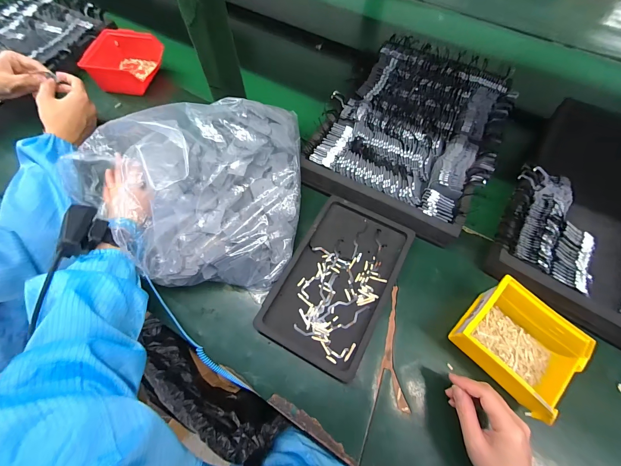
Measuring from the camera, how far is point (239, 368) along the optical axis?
0.402m

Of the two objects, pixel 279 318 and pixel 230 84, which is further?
pixel 230 84

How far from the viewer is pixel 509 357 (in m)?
0.377

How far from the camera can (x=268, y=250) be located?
420 millimetres

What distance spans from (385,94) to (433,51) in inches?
6.90

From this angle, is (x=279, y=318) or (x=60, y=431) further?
(x=279, y=318)

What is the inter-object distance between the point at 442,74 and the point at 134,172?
1.994ft

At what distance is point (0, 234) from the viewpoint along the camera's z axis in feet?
1.465

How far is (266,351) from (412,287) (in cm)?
24.1

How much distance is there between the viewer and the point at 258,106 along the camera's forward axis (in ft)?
1.532

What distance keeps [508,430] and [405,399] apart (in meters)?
0.120

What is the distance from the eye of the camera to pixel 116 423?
24.4 centimetres

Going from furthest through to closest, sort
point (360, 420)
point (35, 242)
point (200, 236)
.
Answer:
point (35, 242)
point (200, 236)
point (360, 420)

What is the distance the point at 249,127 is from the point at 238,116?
0.085 ft

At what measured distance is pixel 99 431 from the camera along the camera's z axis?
235 mm

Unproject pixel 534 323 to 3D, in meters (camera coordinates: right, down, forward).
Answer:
(0.298, 0.120, 0.371)

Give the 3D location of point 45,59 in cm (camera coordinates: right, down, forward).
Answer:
(-66.0, -43.3, 69.8)

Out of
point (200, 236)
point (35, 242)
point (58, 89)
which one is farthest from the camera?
point (58, 89)

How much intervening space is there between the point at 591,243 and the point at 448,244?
0.606ft

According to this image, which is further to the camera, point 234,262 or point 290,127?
point 290,127

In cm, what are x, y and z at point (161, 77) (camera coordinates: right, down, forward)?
(-36.1, -37.8, 68.0)

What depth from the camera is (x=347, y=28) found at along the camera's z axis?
1005mm

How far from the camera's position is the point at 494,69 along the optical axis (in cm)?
59.0
